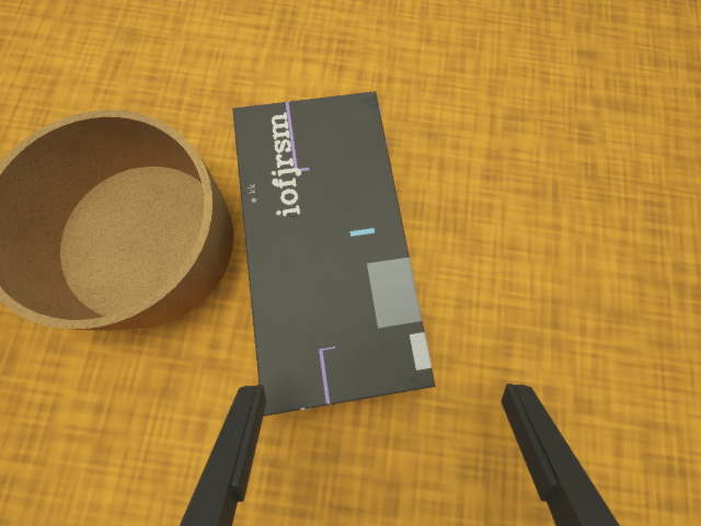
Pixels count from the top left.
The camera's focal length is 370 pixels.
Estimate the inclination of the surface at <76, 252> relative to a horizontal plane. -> Around 0 deg
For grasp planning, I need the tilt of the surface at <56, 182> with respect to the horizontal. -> Around 85 deg
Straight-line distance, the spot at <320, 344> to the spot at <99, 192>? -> Around 0.15 meters
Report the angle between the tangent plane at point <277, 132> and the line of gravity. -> Around 90 deg
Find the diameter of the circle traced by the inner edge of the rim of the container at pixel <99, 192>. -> Around 0.09 meters
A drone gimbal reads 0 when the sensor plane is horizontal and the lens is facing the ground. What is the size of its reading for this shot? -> Around 14 deg
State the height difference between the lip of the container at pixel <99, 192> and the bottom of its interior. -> Around 0.04 meters
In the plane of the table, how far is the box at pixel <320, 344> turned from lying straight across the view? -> Around 81 deg
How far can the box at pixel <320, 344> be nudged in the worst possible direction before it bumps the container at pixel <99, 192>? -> Around 0.01 meters
